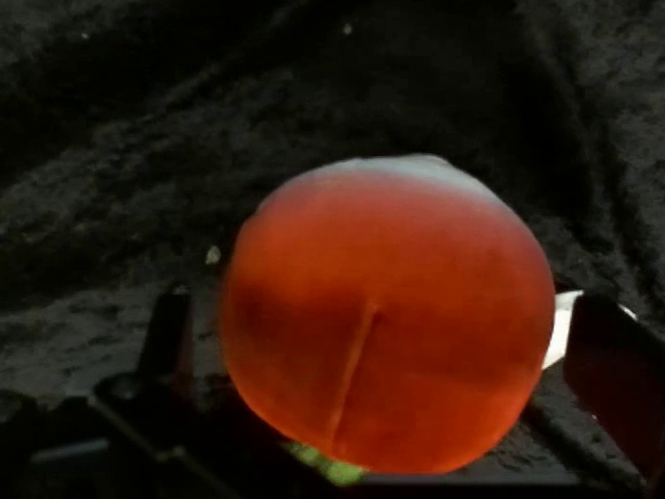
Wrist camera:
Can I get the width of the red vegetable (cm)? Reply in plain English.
Side to side, the width of the red vegetable is about 6.9 centimetres.
